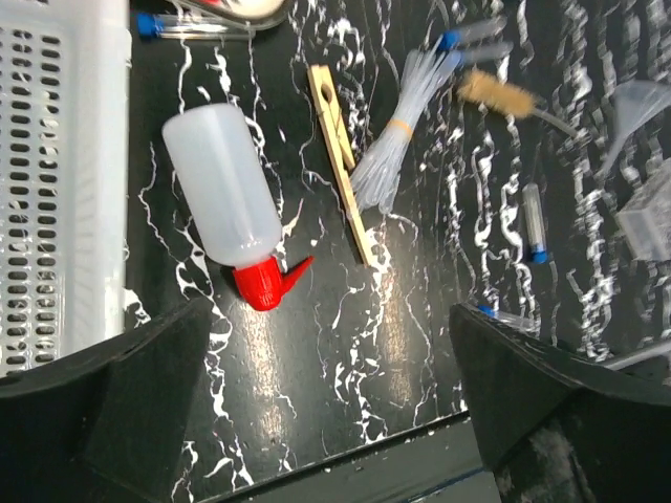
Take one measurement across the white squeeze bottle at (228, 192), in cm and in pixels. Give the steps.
Physical span: about 14.7 cm
Edge pixels: (190, 111), (280, 300)
Span in pixels = sqrt((280 - 190)^2 + (300 - 111)^2) = 209 px
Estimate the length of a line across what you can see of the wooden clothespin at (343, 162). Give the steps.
Physical span: about 17.7 cm
Edge pixels: (315, 65), (372, 262)
Span in pixels = sqrt((372 - 315)^2 + (262 - 65)^2) = 205 px
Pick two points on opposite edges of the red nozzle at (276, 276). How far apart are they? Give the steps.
Physical span: about 3.1 cm
Edge pixels: (270, 258), (282, 295)
Span in pixels = sqrt((282 - 270)^2 + (295 - 258)^2) = 39 px
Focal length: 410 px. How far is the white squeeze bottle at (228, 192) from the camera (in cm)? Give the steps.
Depth = focal length * physical span / span in pixels = 410 * 14.7 / 209 = 28.8 cm
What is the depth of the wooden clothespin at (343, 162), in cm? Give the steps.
Depth = focal length * physical span / span in pixels = 410 * 17.7 / 205 = 35.4 cm
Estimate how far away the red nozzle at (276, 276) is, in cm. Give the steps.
Depth = focal length * physical span / span in pixels = 410 * 3.1 / 39 = 32.6 cm
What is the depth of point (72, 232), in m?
0.282
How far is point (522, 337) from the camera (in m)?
0.106
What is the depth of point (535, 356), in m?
0.092
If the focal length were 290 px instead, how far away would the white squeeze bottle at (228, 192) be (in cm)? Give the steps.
Depth = focal length * physical span / span in pixels = 290 * 14.7 / 209 = 20.4 cm
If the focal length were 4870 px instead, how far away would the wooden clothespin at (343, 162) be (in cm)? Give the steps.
Depth = focal length * physical span / span in pixels = 4870 * 17.7 / 205 = 420.5 cm
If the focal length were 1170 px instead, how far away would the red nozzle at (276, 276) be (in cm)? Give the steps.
Depth = focal length * physical span / span in pixels = 1170 * 3.1 / 39 = 93.0 cm
